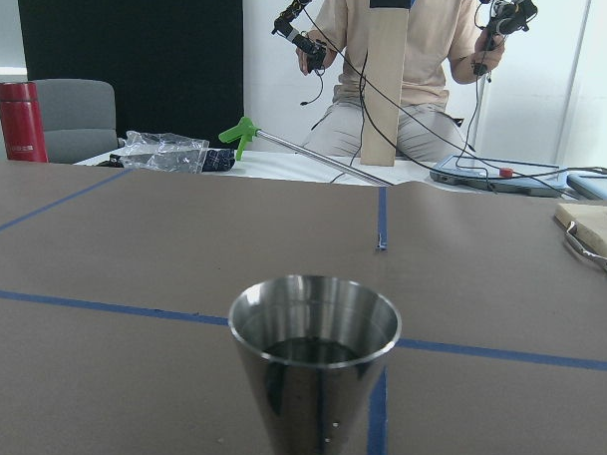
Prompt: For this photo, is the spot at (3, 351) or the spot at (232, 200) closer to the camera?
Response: Of the spot at (3, 351) and the spot at (232, 200), the camera is closer to the spot at (3, 351).

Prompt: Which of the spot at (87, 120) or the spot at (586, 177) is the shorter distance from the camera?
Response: Between the spot at (87, 120) and the spot at (586, 177), the one more in the foreground is the spot at (586, 177).

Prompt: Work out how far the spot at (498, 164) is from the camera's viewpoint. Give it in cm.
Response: The depth of the spot at (498, 164) is 120.4 cm.

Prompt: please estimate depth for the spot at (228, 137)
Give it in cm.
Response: The depth of the spot at (228, 137) is 132.1 cm.

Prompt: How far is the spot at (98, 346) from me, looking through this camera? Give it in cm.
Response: Seen from the camera, the spot at (98, 346) lies at a depth of 30.4 cm.

